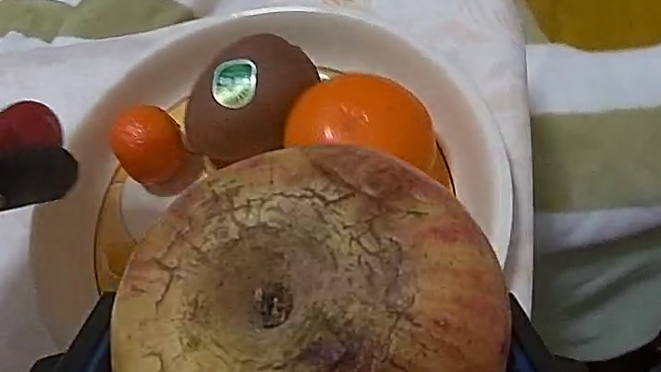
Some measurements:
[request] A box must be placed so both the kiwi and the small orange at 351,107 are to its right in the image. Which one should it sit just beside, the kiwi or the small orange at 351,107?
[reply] the kiwi
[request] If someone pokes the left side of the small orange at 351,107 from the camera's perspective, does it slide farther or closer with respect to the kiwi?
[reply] farther
